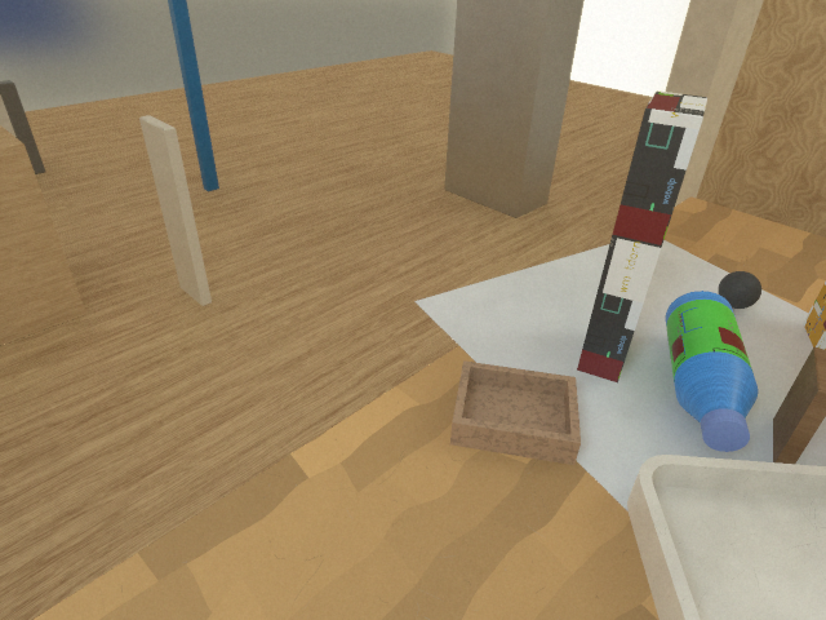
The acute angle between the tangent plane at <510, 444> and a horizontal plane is 90°.
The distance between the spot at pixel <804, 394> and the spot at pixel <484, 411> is 229 mm.
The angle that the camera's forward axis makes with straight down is 56°.
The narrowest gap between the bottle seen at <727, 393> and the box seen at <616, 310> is 29 mm.
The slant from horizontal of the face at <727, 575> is 0°.
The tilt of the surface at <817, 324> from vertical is 0°.
